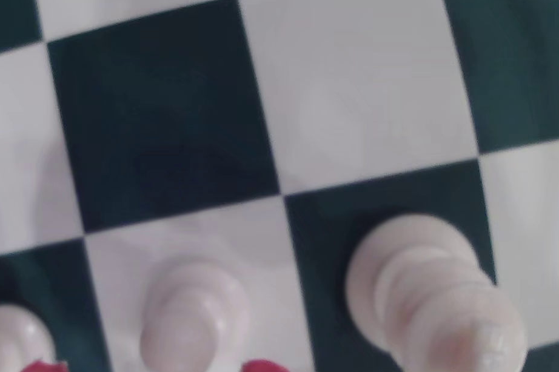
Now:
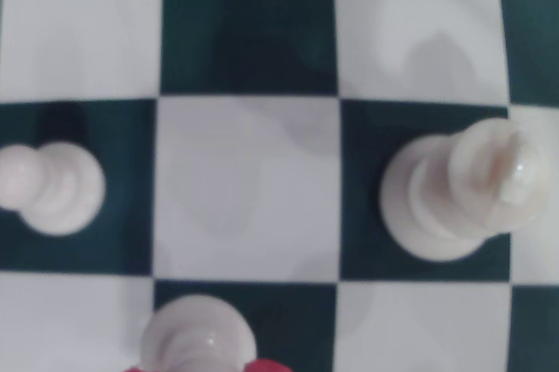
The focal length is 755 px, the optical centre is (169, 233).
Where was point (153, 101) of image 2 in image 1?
[80, 241]
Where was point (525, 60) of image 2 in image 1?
[492, 96]
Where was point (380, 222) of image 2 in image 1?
[352, 327]
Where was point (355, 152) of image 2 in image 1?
[312, 254]
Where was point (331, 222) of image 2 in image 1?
[299, 335]
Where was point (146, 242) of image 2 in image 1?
out of view
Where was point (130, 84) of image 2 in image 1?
[50, 226]
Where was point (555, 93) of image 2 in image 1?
[531, 127]
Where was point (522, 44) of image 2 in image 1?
[485, 77]
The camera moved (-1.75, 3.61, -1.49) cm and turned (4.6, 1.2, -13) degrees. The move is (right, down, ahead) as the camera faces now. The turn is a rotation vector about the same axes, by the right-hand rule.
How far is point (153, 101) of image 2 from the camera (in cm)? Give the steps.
Match in image 1: (80, 241)
Lens distortion: small
Corrected for the turn = (80, 241) rotated by (-4.6, -1.2, 13) degrees = (57, 279)
Disparity in y = 279 − 101 = 178 px
Pixels from centre = 279 − 233 = 46 px
Depth = (focal length × move down − pixels from centre × move ahead) / disparity = (755 × 3.61 − 46 × (-1.49)) / 178 = (2725.55 − (-68.54)) / 178 = 2794.09 / 178 = 15.7 cm
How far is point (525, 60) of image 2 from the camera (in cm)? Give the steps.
Match in image 1: (492, 96)
Lens distortion: too large to triangulate
Depth ≈ 14.2 cm
